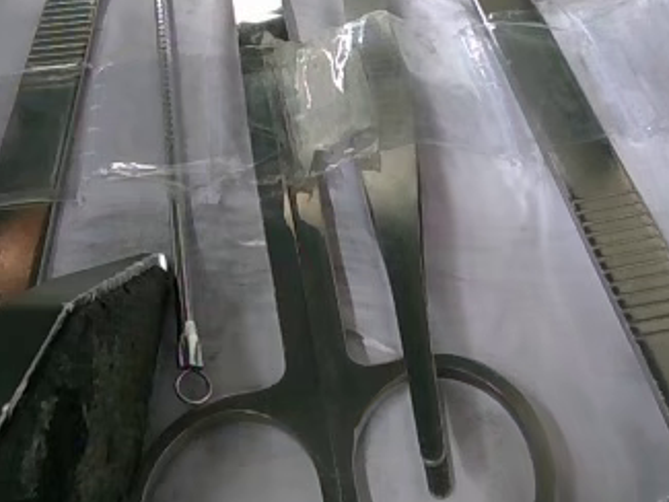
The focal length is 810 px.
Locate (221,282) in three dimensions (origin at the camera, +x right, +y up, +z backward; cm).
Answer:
(-1.5, -0.4, -10.5)

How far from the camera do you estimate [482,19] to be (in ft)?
0.444

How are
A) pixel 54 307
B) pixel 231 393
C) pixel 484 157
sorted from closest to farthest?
pixel 54 307 < pixel 231 393 < pixel 484 157

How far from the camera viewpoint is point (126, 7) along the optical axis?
0.143 metres

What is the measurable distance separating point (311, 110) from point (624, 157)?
0.046 metres

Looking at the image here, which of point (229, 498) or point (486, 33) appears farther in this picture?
point (486, 33)

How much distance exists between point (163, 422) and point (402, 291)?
0.033 meters

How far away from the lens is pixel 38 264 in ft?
0.347

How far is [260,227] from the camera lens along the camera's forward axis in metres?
0.110

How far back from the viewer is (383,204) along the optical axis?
0.362ft

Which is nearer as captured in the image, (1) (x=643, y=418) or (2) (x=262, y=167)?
(1) (x=643, y=418)

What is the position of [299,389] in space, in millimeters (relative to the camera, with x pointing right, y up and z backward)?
(-4, -16, -95)

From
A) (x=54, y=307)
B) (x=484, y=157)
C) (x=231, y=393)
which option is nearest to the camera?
(x=54, y=307)

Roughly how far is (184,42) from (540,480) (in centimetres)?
9.2

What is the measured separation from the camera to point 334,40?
0.418 feet

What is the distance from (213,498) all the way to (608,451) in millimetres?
44

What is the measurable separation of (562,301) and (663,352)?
1.3cm

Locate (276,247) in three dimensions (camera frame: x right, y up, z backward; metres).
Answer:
(-0.008, 0.000, -0.107)

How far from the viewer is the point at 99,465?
79 millimetres

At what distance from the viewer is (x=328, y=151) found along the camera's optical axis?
0.386ft

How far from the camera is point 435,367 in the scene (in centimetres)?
9.5

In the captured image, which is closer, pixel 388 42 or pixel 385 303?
pixel 385 303

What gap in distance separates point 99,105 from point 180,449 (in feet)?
0.197
